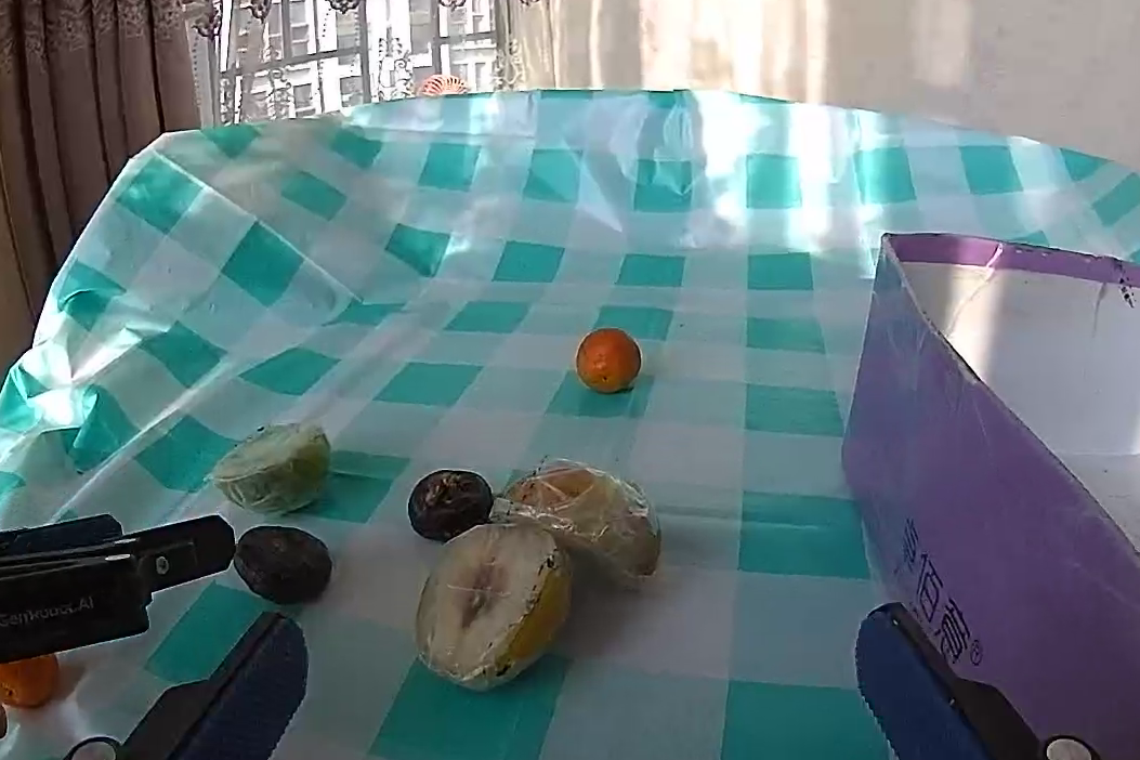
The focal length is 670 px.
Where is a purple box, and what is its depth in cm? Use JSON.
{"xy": [1106, 475], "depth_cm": 29.5}
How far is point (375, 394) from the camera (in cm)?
40.9
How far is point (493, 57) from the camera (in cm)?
139.6
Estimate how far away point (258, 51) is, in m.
1.011
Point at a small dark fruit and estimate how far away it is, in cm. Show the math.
Location: (450, 499)
Opposite edges: (410, 521), (488, 482)
Size in the image = sqrt((488 - 410)^2 + (521 - 482)^2) = 87 px
Actual size: about 3.8 cm
Depth = focal length * actual size / size in the image = 670 * 3.8 / 87 = 29.3 cm
